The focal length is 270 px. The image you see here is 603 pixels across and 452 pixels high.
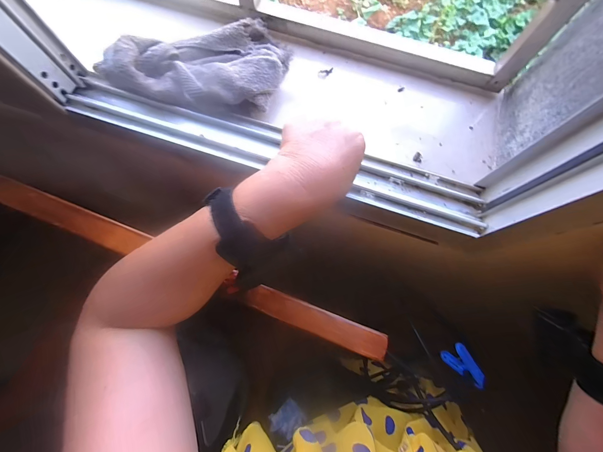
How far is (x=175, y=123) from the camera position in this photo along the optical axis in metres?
0.38

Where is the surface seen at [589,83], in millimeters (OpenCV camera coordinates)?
(269, -133, 256)

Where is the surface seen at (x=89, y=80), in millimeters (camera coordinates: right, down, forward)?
(-286, -196, 370)

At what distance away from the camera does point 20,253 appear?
5.072 ft

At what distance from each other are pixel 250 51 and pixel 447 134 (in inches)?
11.93

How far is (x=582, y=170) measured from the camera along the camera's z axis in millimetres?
218

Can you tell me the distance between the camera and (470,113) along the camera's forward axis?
395 mm

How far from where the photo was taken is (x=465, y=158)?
1.221ft

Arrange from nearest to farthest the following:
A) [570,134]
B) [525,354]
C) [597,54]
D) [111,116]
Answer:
[570,134] → [597,54] → [111,116] → [525,354]

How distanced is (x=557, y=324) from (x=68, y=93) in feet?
2.09

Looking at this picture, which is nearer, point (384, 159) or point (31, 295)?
point (384, 159)

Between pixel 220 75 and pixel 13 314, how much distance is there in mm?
1992

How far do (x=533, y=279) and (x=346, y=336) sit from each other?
0.27m

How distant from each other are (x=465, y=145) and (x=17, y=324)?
2192mm

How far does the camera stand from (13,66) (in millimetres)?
276

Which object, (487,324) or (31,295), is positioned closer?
(487,324)

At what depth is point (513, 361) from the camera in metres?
0.42

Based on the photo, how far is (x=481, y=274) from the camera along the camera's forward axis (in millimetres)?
424

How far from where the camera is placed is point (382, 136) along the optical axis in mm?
374

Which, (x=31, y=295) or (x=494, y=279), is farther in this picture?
(x=31, y=295)

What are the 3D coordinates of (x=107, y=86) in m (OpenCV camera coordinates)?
(-0.263, -0.188, 0.371)

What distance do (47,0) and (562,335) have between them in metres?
0.84

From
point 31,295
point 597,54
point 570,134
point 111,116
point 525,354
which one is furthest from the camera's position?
point 31,295
